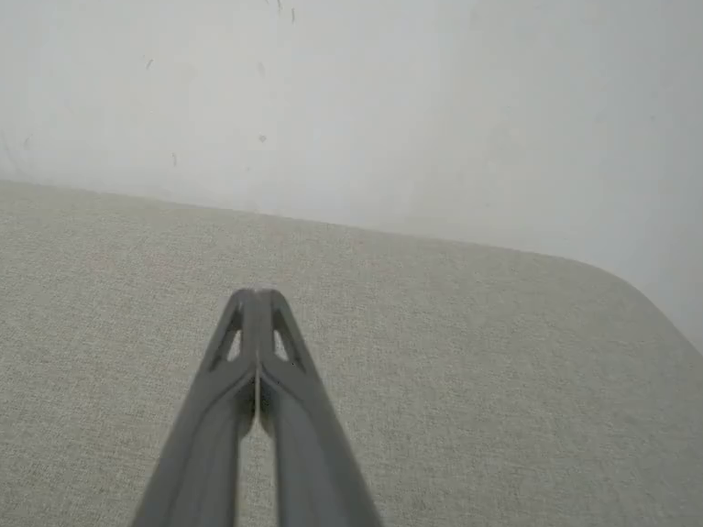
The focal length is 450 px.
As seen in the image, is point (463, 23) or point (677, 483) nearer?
point (677, 483)

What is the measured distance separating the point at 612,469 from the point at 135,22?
0.641 m

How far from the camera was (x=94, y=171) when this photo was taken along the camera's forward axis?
0.624m

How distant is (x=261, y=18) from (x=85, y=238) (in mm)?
335

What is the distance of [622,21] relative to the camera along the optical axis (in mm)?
546

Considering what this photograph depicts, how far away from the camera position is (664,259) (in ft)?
2.274

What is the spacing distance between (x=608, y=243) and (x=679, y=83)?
0.670 feet

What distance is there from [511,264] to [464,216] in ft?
0.573

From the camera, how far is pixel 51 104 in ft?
1.881

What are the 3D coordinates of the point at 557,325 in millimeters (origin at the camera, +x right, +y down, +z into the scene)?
(169, 52, 411)

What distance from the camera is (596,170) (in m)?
0.630

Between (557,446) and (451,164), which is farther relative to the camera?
(451,164)

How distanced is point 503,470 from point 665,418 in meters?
0.149

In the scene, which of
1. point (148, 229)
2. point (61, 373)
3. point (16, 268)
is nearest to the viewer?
point (61, 373)

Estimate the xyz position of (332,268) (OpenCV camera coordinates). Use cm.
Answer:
(-1.8, 0.4, 41.7)

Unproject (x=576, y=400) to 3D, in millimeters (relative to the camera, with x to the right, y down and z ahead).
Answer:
(152, 94, 336)

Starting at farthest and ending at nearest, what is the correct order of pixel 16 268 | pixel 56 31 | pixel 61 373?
pixel 56 31
pixel 16 268
pixel 61 373

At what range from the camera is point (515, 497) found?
0.261 meters

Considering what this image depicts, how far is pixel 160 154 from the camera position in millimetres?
611

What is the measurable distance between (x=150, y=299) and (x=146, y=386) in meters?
0.087

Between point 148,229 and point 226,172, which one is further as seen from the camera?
point 226,172

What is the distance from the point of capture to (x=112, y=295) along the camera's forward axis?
0.320 m

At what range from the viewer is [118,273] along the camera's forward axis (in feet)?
1.133
